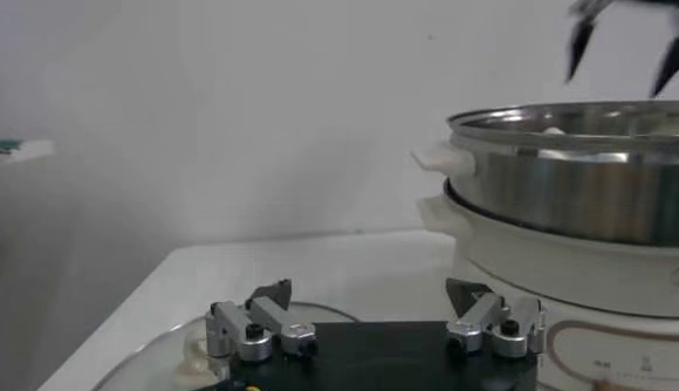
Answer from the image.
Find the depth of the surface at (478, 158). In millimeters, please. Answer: Close to 310 mm.
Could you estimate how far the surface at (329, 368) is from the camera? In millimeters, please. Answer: Roughly 148 mm.
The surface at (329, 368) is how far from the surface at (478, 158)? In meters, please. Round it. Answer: Best guess: 0.22 m.
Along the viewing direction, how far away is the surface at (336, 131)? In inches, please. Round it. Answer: Estimated at 25 in.
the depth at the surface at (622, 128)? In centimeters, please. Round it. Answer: 44 cm, roughly.
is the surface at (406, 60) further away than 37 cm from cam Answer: yep
